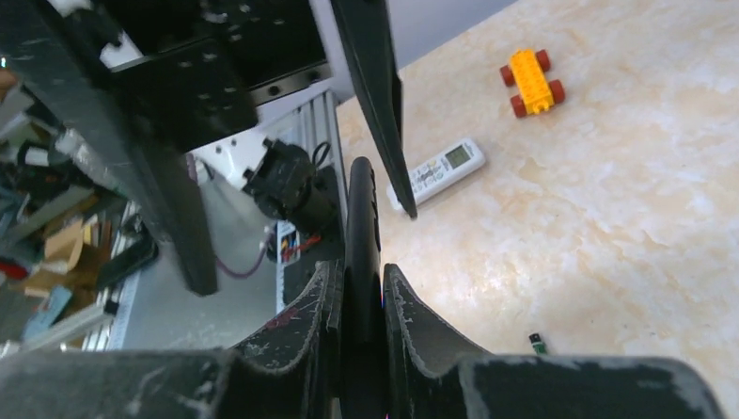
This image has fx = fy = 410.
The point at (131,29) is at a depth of 6.1 inches.
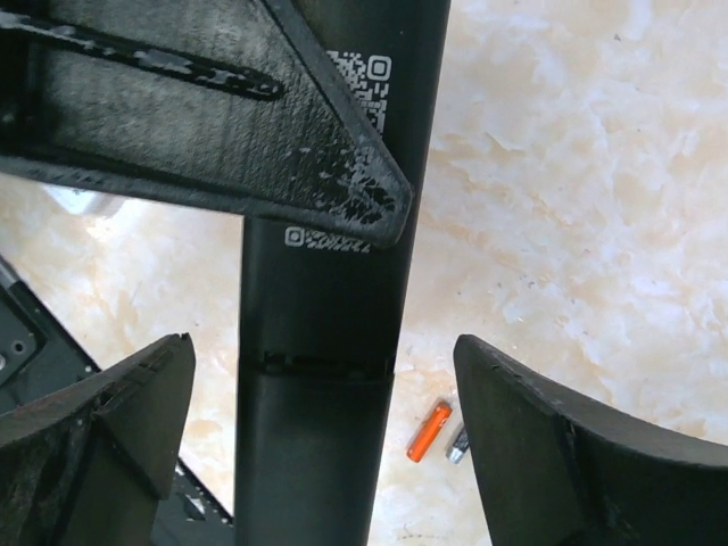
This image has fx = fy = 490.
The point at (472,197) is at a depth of 12.4 inches.
